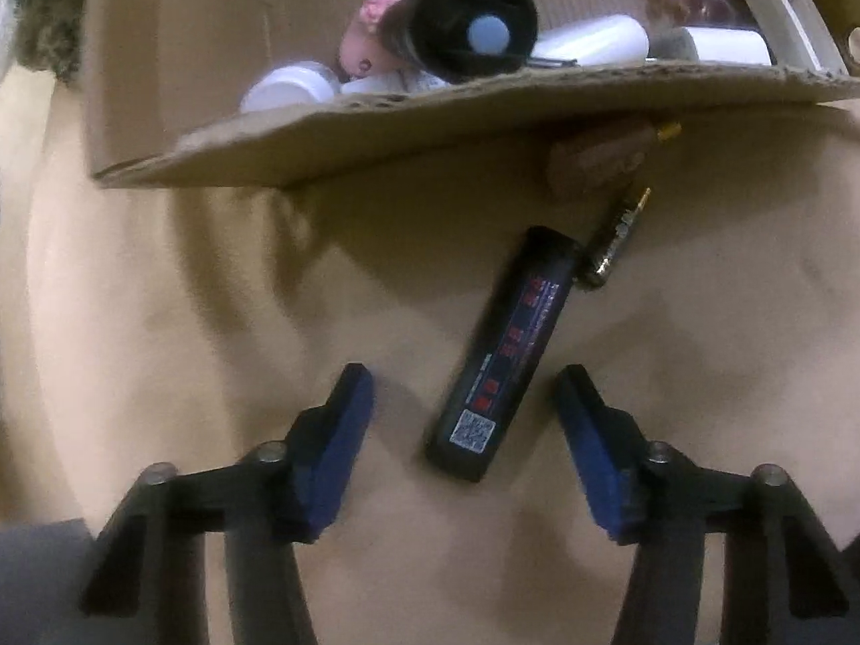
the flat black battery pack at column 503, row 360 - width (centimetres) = 2.1
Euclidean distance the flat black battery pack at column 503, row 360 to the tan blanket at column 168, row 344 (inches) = 4.7
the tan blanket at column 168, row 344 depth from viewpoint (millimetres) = 121
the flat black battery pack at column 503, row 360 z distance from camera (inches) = 4.5
